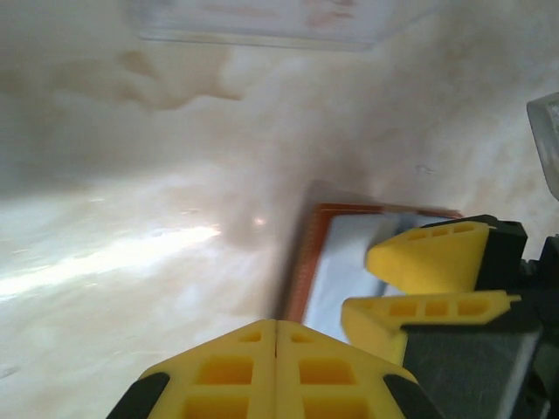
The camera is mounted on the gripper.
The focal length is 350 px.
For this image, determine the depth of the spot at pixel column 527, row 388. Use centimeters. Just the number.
10.6

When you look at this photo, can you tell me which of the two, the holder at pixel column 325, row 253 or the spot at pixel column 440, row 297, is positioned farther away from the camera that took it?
holder at pixel column 325, row 253

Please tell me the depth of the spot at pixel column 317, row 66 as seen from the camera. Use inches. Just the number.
5.9

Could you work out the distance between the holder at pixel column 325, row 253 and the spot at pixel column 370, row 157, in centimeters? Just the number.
5.8

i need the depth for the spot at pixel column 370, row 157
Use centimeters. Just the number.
18.8

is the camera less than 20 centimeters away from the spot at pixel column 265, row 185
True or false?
true

